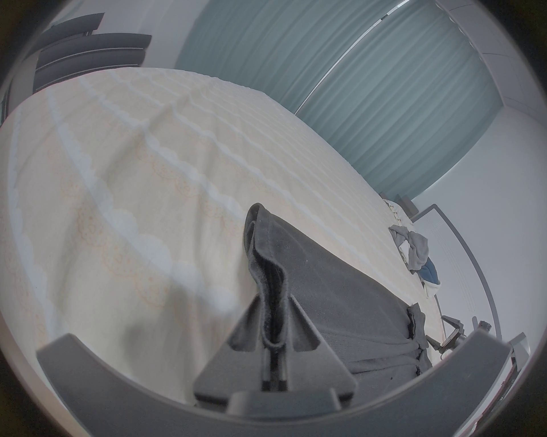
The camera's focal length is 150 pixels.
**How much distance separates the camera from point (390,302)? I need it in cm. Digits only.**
20

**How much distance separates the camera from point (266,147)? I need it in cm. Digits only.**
26

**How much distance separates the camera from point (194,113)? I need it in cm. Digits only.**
19

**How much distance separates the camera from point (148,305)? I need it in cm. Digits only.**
6

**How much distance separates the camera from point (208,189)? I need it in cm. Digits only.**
13

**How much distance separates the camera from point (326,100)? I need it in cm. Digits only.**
109

